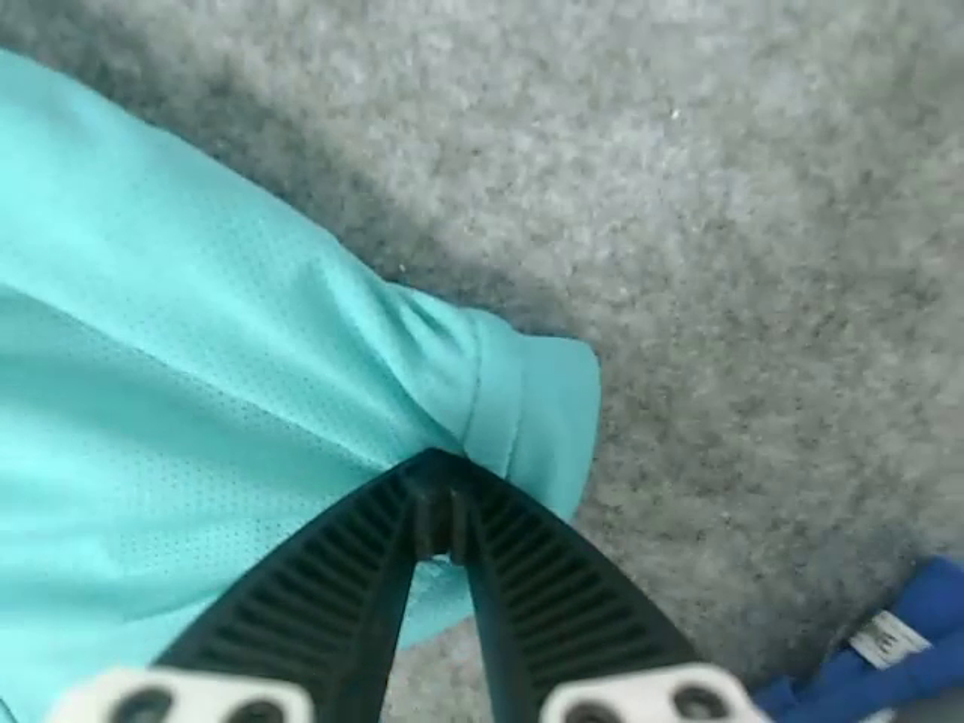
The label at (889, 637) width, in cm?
Approx. 1.0 cm
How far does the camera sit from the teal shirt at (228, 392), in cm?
Approx. 11.5 cm
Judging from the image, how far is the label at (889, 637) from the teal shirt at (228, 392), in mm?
Approx. 134 mm
